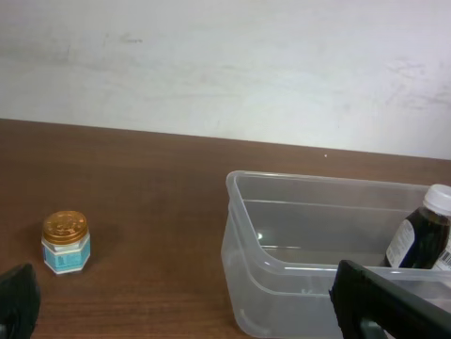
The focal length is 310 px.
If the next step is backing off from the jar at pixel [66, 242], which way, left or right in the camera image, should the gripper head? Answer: Right.
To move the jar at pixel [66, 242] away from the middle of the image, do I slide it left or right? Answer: Left.
